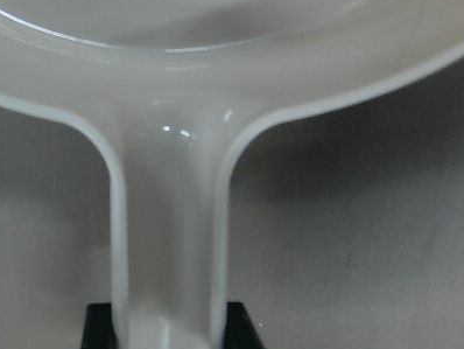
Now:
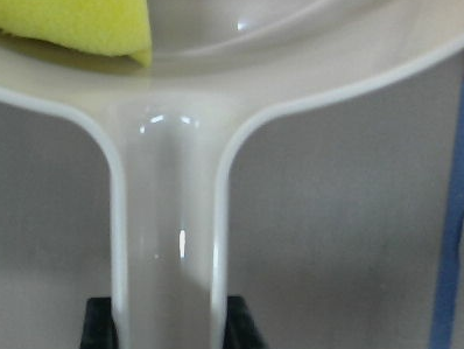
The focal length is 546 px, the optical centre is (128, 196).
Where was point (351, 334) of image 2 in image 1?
[397, 326]
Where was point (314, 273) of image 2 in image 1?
[353, 273]
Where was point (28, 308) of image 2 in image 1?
out of view
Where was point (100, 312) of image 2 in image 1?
on the gripper
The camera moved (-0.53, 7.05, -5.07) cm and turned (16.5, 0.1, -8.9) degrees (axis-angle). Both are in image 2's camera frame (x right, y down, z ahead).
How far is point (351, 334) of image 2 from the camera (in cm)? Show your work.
Match in image 1: (397, 326)
Lens distortion: small
With the camera's turn undone = (397, 326) rotated by (-16.5, -0.1, 8.9) degrees = (392, 557)
Shift in y = 557 - 334 = 223 px
Pixels from centre = 557 - 196 = 361 px
Depth = (focal length × move down - pixels from centre × move ahead) / shift = (546 × 7.05 - 361 × (-5.07)) / 223 = (3849.3 - (-1830.27)) / 223 = 5679.57 / 223 = 25.5 cm
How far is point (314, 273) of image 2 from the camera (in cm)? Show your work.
Match in image 1: (353, 273)
Lens distortion: small
With the camera's turn undone = (353, 273) rotated by (-16.5, -0.1, 8.9) degrees = (345, 483)
Shift in y = 483 - 273 = 210 px
Pixels from centre = 483 - 196 = 287 px
Depth = (focal length × move down - pixels from centre × move ahead) / shift = (546 × 7.05 - 287 × (-5.07)) / 210 = (3849.3 - (-1455.09)) / 210 = 5304.39 / 210 = 25.3 cm
